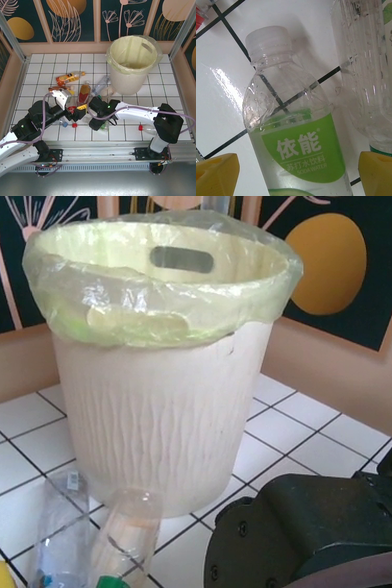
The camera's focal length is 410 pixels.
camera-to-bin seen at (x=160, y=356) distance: 368 mm
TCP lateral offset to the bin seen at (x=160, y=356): 47 mm to the left
